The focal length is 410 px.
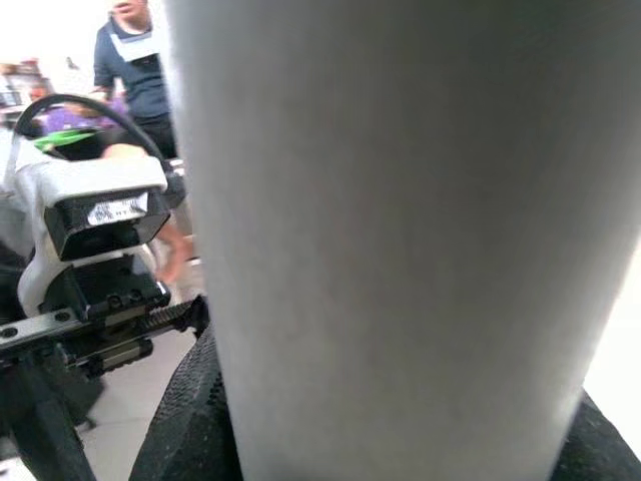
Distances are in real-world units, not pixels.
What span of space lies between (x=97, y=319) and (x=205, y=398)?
14.2cm

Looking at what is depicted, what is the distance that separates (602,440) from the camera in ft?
0.207

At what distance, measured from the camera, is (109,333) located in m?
0.194

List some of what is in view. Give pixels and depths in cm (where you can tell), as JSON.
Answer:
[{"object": "leg", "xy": [400, 229], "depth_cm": 4.7}, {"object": "person", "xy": [135, 70]}]

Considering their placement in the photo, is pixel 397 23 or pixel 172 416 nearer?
pixel 397 23

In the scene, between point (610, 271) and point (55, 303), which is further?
point (55, 303)

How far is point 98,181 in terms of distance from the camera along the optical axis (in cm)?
15.2

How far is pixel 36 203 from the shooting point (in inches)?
6.37

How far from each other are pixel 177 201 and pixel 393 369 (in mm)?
137

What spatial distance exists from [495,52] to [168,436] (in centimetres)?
6.6

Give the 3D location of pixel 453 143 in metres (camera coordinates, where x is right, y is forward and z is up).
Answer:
(0.014, 0.043, 0.010)

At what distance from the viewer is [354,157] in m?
0.045

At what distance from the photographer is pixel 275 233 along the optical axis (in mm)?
51

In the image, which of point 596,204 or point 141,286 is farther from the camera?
point 141,286

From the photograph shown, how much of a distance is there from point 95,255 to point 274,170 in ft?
0.502

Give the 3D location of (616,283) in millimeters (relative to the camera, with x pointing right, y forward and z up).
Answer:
(41, 55, -6)

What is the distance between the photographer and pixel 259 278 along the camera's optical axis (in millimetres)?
54

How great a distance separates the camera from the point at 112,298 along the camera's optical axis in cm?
17.9
